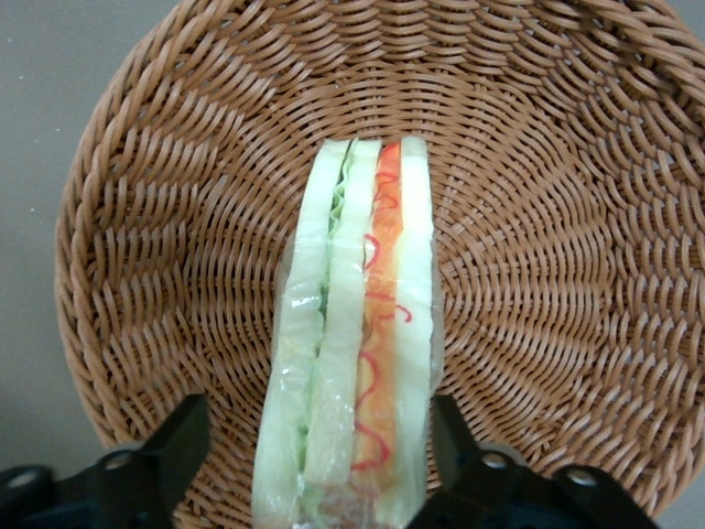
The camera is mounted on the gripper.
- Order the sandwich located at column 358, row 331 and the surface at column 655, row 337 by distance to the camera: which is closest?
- The sandwich located at column 358, row 331 is the nearer one.
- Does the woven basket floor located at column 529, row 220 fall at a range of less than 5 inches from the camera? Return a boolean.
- False
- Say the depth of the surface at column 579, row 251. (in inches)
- 8.4 inches, roughly.
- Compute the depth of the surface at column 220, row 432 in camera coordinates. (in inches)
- 8.6 inches from the camera.
